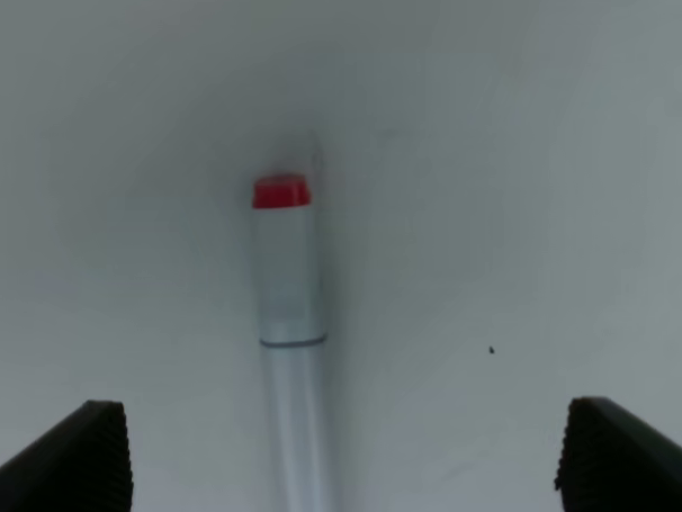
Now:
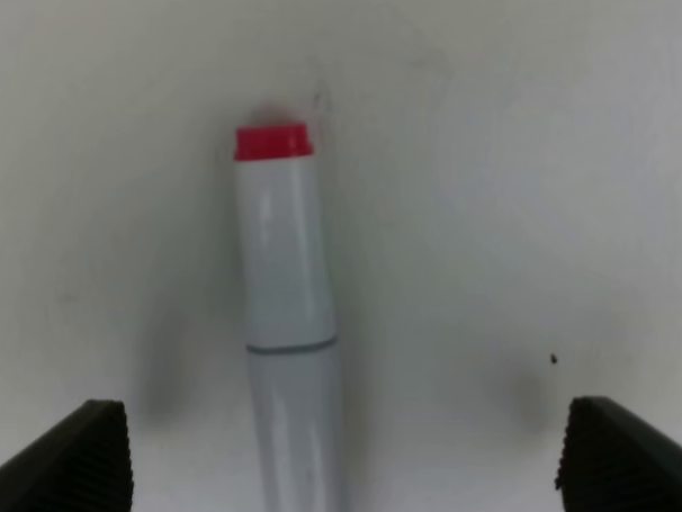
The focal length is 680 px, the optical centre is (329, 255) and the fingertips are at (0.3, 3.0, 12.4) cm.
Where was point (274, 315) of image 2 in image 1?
[278, 319]
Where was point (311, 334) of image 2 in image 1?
[308, 332]
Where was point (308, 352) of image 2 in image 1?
[307, 346]
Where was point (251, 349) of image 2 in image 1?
[262, 343]
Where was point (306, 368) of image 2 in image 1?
[305, 358]
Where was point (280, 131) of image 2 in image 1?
[287, 186]
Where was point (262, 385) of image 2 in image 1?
[271, 371]
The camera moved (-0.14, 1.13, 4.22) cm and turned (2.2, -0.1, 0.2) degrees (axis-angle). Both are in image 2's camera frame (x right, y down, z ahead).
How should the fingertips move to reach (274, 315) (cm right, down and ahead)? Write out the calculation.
Match in image 1: (278, 319)
Lens distortion: small
Without the rotation = (278, 319) rotated by (-2.2, 0.1, -0.2) degrees = (279, 346)
Disparity in y = 346 - 315 = 31 px
Pixels from centre = 346 - 255 = 91 px
Depth = (focal length · move down - pixels from centre · move ahead) / disparity = (680 · 1.13 - 91 · 4.22) / 31 = (768.4 - 384.02) / 31 = 384.38 / 31 = 12.4 cm
Right of the camera = (x - centre x) · depth / focal length = (274 - 329) · 12.4 / 680 = -1.0 cm
Down from the camera = (y - centre y) · depth / focal length = (315 - 255) · 12.4 / 680 = 1.1 cm
From the fingertips = (right, down, depth) - fingertips = (-1.0, 1.1, 12.4) - (0.3, 3.0, 12.4) = (-1.3, -1.9, 0.0) cm
Would closing now pinch that exact spot? maybe
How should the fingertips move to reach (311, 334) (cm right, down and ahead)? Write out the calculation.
Match in image 1: (308, 332)
Lens distortion: small
Without the rotation = (308, 332) rotated by (-2.2, 0.1, -0.2) degrees = (309, 359)
Disparity in y = 359 - 334 = 25 px
Pixels from centre = 359 - 255 = 104 px
Depth = (focal length · move down - pixels from centre · move ahead) / disparity = (680 · 1.13 - 104 · 4.22) / 25 = (768.4 - 438.88) / 25 = 329.52 / 25 = 13.2 cm
Right of the camera = (x - centre x) · depth / focal length = (311 - 329) · 13.2 / 680 = -0.3 cm
Down from the camera = (y - centre y) · depth / focal length = (334 - 255) · 13.2 / 680 = 1.5 cm
From the fingertips = (right, down, depth) - fingertips = (-0.3, 1.5, 13.2) - (0.3, 3.0, 12.4) = (-0.6, -1.5, 0.8) cm
Would closing now pinch that exact spot? maybe
